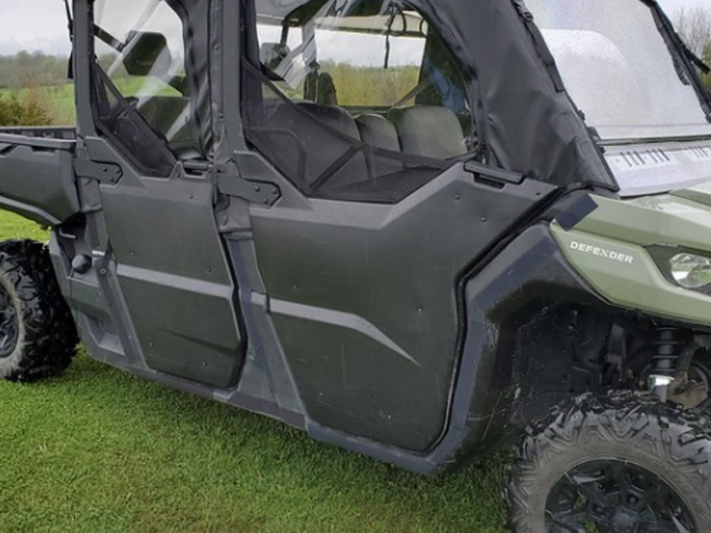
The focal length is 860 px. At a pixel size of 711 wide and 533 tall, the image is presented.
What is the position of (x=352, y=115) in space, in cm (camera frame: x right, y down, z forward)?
(-1, -54, 308)

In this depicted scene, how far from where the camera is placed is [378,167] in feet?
9.60

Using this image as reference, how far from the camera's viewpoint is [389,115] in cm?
303

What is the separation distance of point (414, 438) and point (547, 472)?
1.66ft

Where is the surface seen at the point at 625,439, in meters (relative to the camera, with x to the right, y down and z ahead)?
(0.79, 0.51, 2.51)

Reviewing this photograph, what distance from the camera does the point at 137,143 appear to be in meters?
3.58

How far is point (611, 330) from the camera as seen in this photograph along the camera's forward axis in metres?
2.80

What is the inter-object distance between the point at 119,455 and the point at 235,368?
705 mm

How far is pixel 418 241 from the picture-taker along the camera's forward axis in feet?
8.88

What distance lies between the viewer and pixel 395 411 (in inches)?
118

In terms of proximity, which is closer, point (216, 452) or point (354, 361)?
point (354, 361)

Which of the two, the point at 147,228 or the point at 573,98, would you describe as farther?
the point at 147,228

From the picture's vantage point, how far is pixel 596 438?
8.40ft

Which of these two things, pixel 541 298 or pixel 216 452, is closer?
pixel 541 298

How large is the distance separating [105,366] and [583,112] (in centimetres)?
321

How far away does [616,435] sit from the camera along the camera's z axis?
2.53 metres

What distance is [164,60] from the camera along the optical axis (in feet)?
11.3

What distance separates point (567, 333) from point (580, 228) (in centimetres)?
56

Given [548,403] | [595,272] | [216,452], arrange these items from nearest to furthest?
1. [595,272]
2. [548,403]
3. [216,452]

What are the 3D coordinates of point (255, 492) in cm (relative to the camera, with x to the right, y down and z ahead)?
(-39, 88, 339)

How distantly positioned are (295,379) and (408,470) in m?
0.54

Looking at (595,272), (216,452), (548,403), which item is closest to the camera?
(595,272)

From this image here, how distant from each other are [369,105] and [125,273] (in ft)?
4.47
